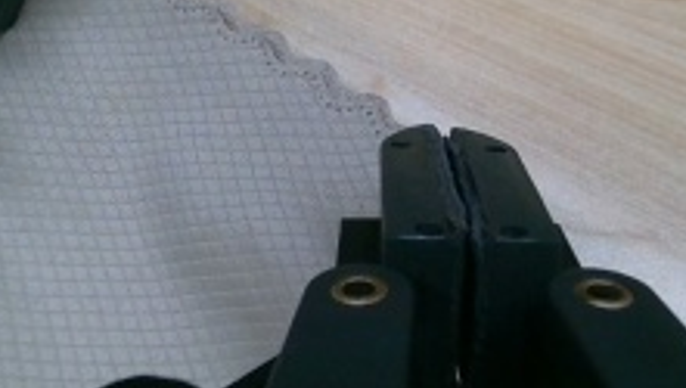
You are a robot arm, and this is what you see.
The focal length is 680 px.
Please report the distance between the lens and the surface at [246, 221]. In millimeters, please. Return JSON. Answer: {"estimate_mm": 124}
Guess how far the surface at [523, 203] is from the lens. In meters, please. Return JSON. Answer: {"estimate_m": 0.083}
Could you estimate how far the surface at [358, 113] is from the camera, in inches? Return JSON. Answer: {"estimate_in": 5.0}
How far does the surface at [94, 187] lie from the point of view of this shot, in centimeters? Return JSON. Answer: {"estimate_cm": 13.7}
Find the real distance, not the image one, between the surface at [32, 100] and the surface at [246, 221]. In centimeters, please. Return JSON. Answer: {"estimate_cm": 5.5}
